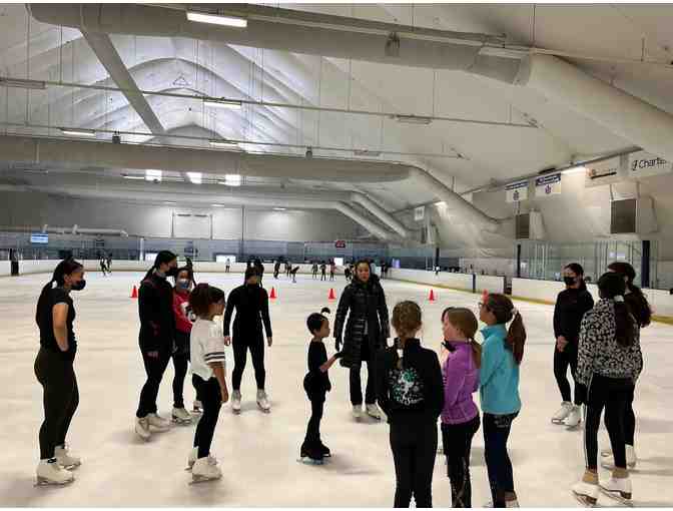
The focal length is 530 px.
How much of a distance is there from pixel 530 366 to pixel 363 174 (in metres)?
16.5

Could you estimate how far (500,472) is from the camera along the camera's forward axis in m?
3.04

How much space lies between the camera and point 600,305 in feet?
11.4

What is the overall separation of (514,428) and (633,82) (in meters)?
9.38

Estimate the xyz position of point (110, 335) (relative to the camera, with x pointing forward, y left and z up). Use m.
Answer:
(9.91, 4.22, -1.49)

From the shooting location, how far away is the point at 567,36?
1013 cm

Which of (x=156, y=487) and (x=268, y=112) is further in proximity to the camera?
(x=268, y=112)

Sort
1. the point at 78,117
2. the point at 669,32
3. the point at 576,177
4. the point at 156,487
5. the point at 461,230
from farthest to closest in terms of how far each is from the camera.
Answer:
the point at 461,230 → the point at 78,117 → the point at 576,177 → the point at 669,32 → the point at 156,487

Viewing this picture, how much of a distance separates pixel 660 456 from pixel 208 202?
36.7 metres

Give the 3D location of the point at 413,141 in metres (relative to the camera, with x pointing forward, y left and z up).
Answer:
(21.62, -3.12, 4.63)

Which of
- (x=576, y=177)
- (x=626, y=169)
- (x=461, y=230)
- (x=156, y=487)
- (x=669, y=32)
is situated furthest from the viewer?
(x=461, y=230)

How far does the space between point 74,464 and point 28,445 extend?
77 cm

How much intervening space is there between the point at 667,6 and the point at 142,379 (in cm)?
960

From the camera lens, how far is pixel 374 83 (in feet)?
54.9

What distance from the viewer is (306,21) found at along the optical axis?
951 centimetres

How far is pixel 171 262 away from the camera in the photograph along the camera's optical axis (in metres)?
4.45

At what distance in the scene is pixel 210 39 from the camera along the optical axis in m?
10.3

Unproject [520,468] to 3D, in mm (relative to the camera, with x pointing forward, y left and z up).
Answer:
(3959, -1371, -1587)

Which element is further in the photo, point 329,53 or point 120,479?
point 329,53

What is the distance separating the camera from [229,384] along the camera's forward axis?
6398mm

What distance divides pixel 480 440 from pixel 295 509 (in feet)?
6.41

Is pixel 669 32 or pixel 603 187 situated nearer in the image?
pixel 669 32

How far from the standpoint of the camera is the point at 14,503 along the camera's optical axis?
3.26 meters
